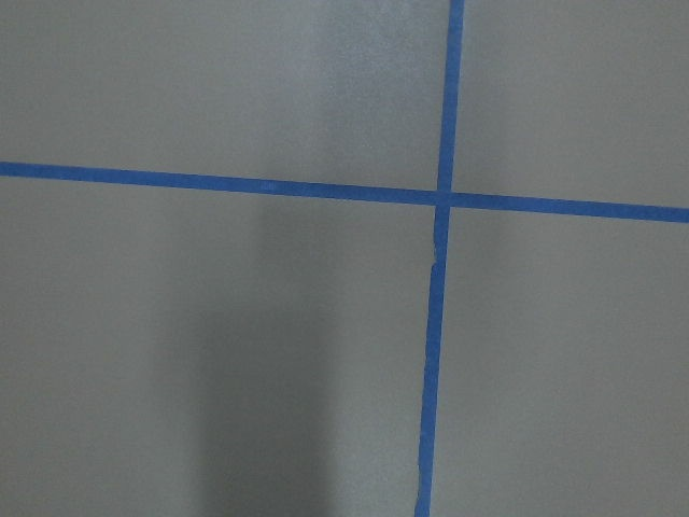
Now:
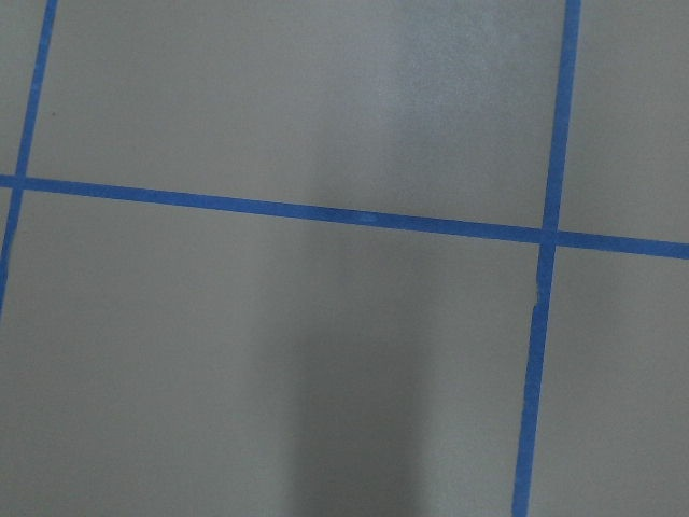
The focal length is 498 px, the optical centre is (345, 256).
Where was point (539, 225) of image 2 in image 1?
[434, 188]
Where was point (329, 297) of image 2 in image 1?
[234, 268]
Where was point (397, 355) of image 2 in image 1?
[304, 321]
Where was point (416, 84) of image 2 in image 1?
[312, 52]
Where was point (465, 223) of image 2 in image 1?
[364, 188]
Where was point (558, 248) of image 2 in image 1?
[452, 209]
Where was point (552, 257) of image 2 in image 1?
[447, 218]
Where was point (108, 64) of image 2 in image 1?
out of view
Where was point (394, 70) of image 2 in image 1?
[290, 38]
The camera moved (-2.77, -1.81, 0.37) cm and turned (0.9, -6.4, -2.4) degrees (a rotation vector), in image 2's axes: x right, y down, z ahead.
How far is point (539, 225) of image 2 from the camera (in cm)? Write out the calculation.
Match in image 1: (434, 188)
Lens distortion: small
Without the rotation = (434, 188) rotated by (-0.9, 6.4, 2.4) degrees = (495, 199)
Disparity in x = 495 - 539 = -44 px
Pixels from centre = 495 - 345 = 150 px
Depth = (focal length × move right - pixels from centre × move ahead) / disparity = (498 × (-2.77) - 150 × 0.37) / (-44) = (-1379.46 - 55.5) / (-44) = -1434.96 / (-44) = 32.6 cm
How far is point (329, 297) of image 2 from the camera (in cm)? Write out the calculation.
Match in image 1: (234, 268)
Lens distortion: small
Without the rotation = (234, 268) rotated by (-0.9, 6.4, 2.4) degrees = (291, 272)
Disparity in x = 291 - 329 = -38 px
Pixels from centre = 291 - 345 = -54 px
Depth = (focal length × move right - pixels from centre × move ahead) / disparity = (498 × (-2.77) - (-54) × 0.37) / (-38) = (-1379.46 - (-19.98)) / (-38) = -1359.48 / (-38) = 35.8 cm
